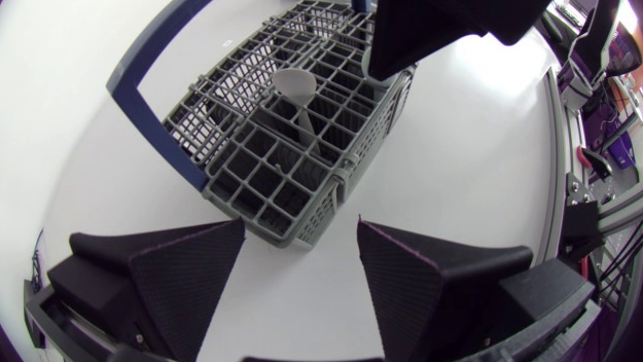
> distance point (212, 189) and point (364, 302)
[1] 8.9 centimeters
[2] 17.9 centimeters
2
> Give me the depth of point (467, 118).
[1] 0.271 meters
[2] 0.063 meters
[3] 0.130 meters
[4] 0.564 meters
1
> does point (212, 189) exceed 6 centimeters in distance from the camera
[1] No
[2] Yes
2
